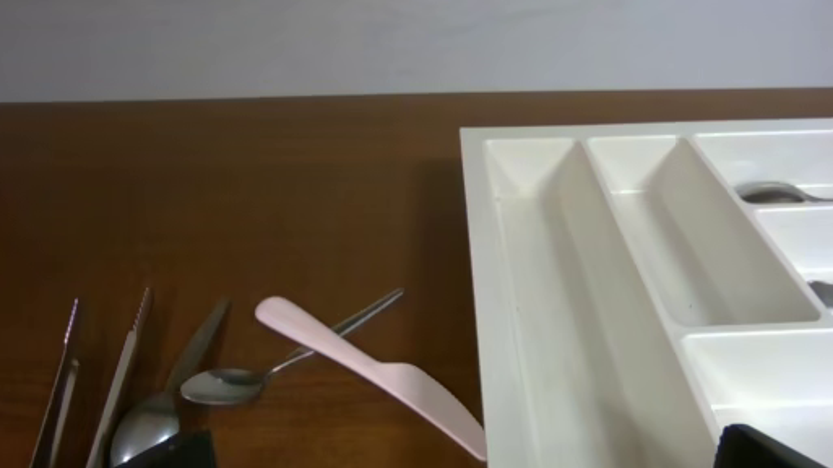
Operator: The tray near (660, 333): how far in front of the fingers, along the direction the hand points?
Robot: approximately 14.9 centimetres
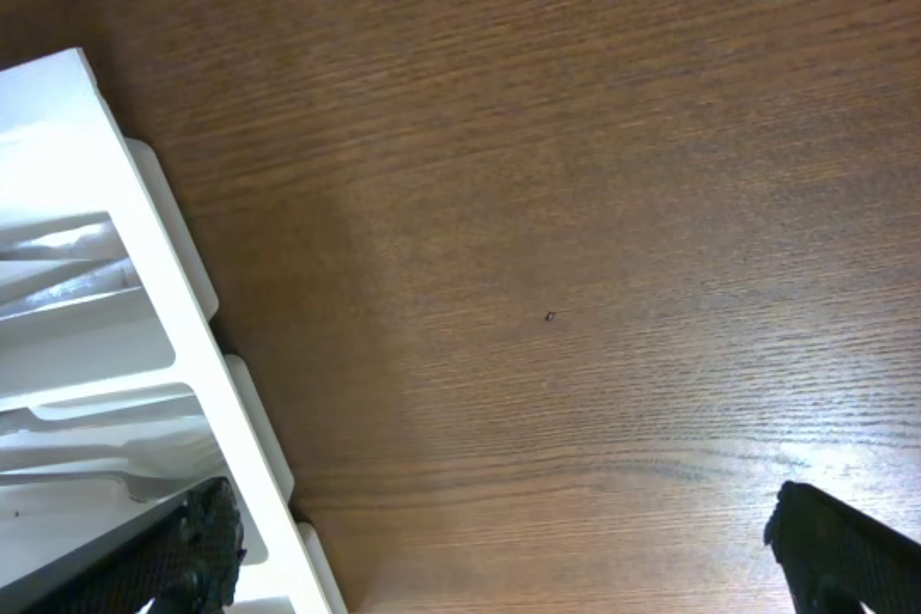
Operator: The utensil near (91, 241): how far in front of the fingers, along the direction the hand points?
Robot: approximately 17.2 centimetres
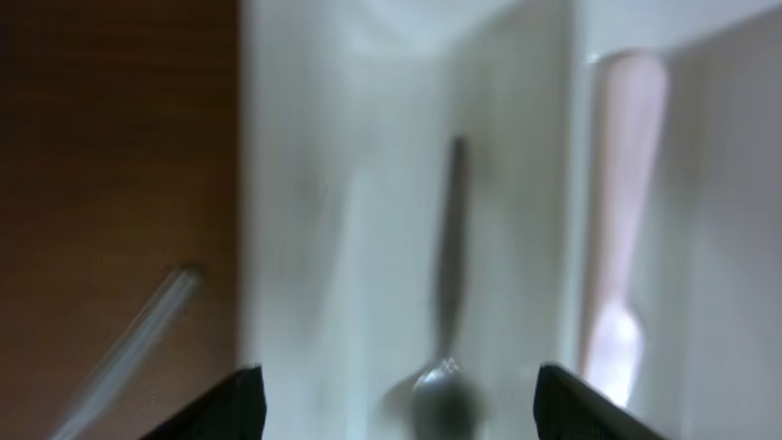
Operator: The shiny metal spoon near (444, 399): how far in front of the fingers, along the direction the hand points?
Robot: approximately 5.8 centimetres
